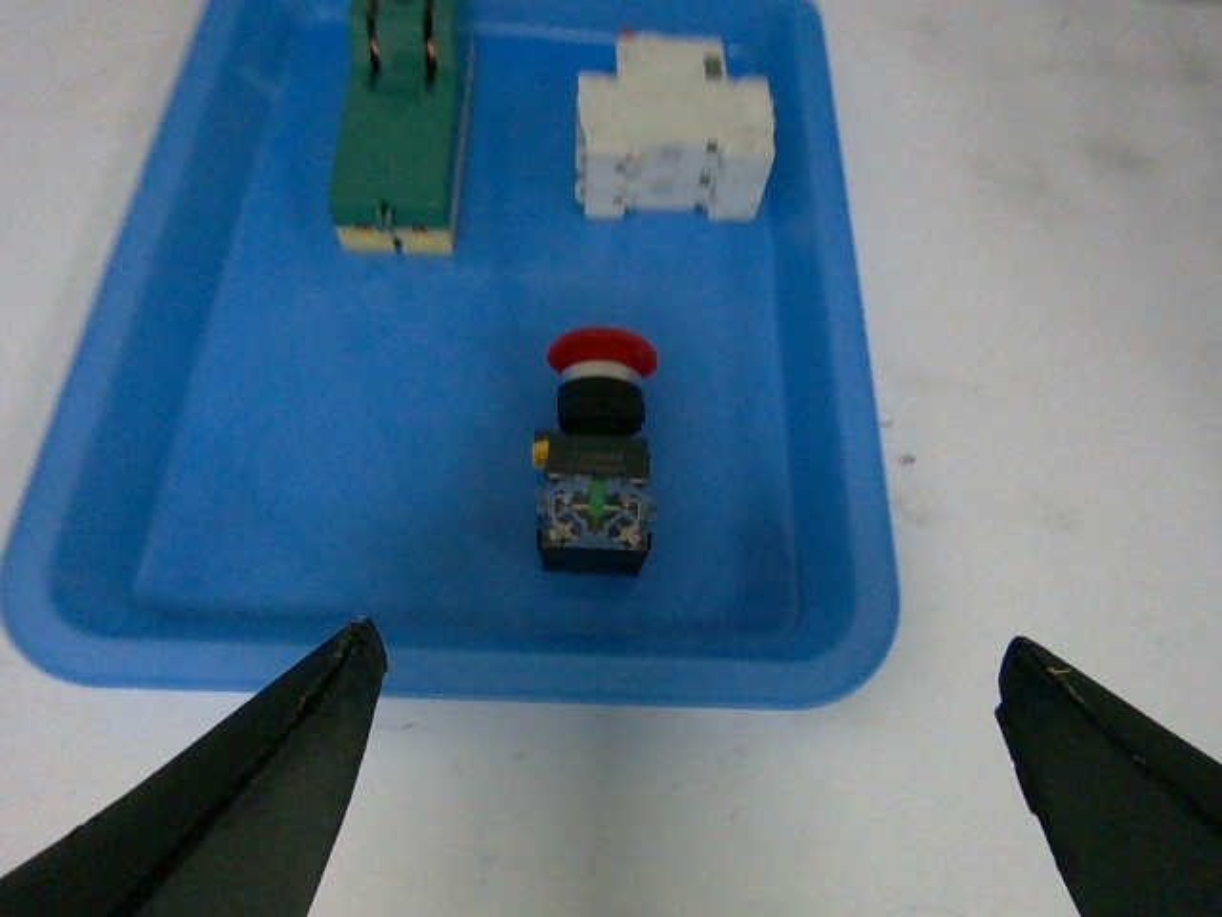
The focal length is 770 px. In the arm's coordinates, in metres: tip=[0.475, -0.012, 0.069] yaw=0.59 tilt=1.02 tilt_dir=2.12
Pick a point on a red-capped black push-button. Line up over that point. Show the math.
Red-capped black push-button: at (596, 480)
Spot straight below the gripper: (600, 771)
Offset right in the picture: about -0.005 m
Offset up in the picture: about 0.079 m
Picture right, in the arm's axes = (cos(yaw), sin(yaw)) = (cos(0.59), sin(0.59)) = (0.831, 0.556)
Picture up, in the arm's axes = (-sin(yaw), cos(yaw)) = (-0.556, 0.831)
Move = offset right * picture right + offset up * picture up = -0.005 * (0.831, 0.556) + 0.079 * (-0.556, 0.831) = (-0.048, 0.063) m
Target = tip + move = (0.475, -0.012) + (-0.048, 0.063) = (0.427, 0.051) m
Distance to move = sqrt((-0.048)^2 + 0.063^2) = 0.079 m
Lined up before the move (within 0.02 m)? 0.079 >= 0.02, so no
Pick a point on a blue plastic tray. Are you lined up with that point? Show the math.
Blue plastic tray: at (251, 480)
Spot straight below the gripper: (600, 771)
Offset right in the picture: about -0.123 m
Offset up in the picture: about 0.091 m
Picture right, in the arm's axes = (cos(yaw), sin(yaw)) = (cos(0.59), sin(0.59)) = (0.831, 0.556)
Picture up, in the arm's axes = (-sin(yaw), cos(yaw)) = (-0.556, 0.831)
Move = offset right * picture right + offset up * picture up = -0.123 * (0.831, 0.556) + 0.091 * (-0.556, 0.831) = (-0.153, 0.007) m
Target = tip + move = (0.475, -0.012) + (-0.153, 0.007) = (0.322, -0.005) m
Distance to move = sqrt((-0.153)^2 + 0.007^2) = 0.153 m
Lined up (within 0.02 m)? 0.153 >= 0.02, so no
